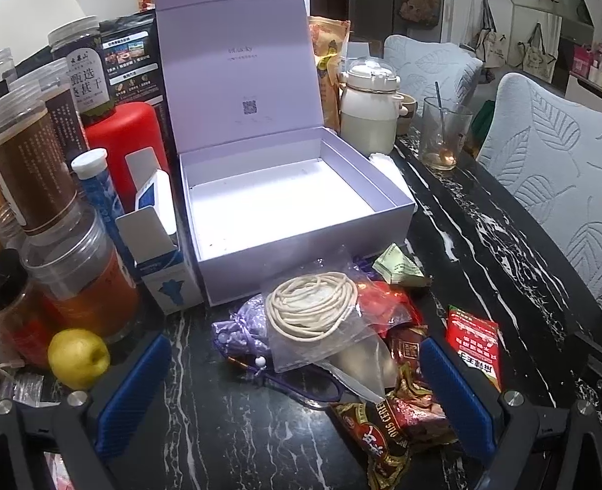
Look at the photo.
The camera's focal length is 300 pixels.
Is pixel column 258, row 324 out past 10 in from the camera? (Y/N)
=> N
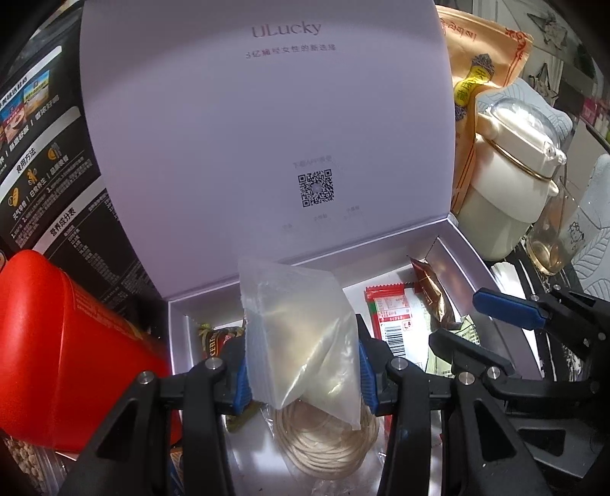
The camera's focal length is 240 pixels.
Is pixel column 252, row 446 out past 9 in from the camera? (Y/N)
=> N
